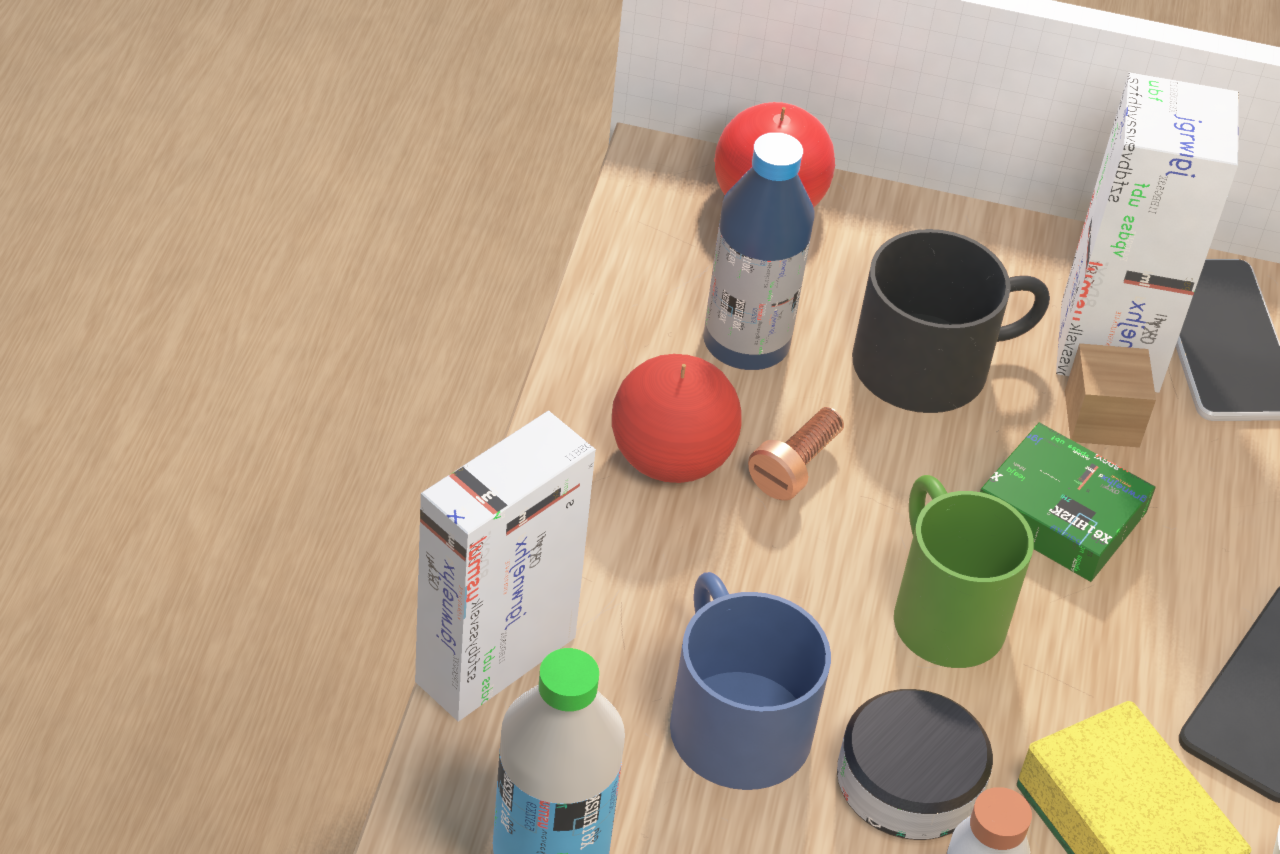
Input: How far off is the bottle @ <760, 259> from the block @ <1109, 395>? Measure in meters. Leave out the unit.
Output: 0.24
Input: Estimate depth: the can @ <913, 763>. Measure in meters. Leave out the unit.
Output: 1.40
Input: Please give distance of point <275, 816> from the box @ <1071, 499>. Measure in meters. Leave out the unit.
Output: 0.92
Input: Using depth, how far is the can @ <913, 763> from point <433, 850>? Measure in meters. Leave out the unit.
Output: 0.27
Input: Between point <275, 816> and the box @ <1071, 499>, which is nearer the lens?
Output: box @ <1071, 499>
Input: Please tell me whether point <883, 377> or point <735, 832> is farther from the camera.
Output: point <883, 377>
